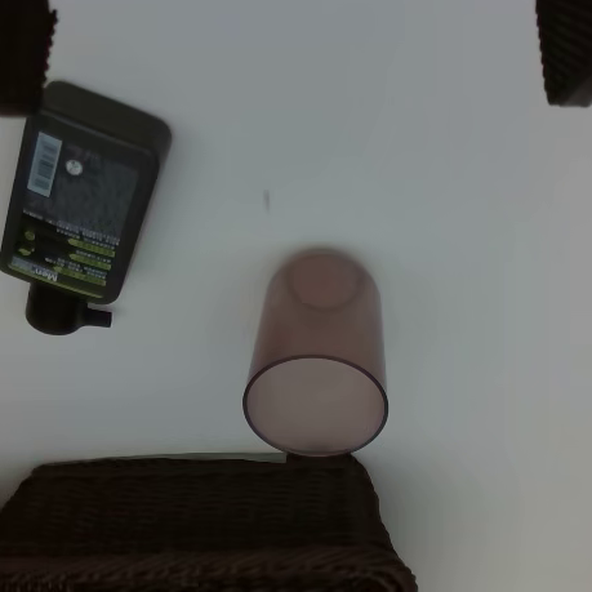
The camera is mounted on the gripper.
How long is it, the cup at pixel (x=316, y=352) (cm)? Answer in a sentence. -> Physically, the cup at pixel (x=316, y=352) is about 10.8cm in length.
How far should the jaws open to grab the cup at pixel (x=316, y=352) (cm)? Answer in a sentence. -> To grasp the cup at pixel (x=316, y=352), the gripper must open about 6.6cm.
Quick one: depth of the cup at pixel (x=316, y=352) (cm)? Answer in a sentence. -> Looking through the camera, the cup at pixel (x=316, y=352) is about 35.4cm away.
